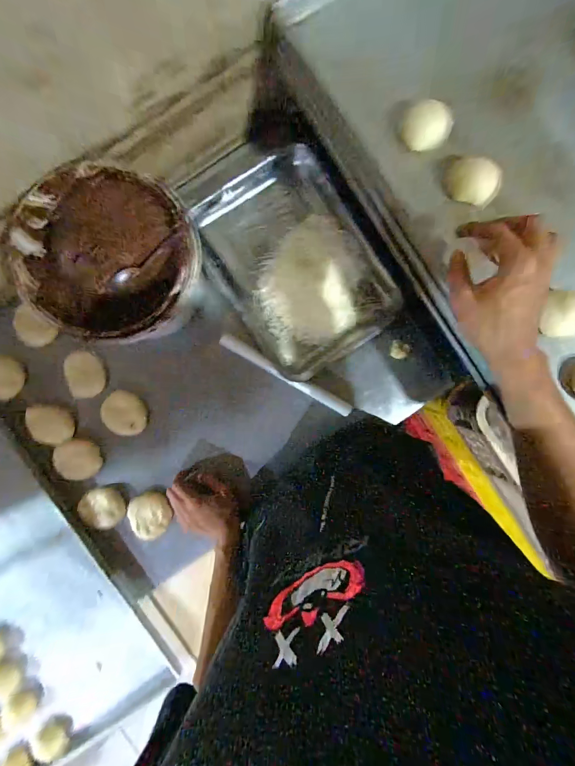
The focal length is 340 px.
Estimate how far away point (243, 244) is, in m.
0.568
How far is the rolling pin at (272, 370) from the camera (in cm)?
58.9
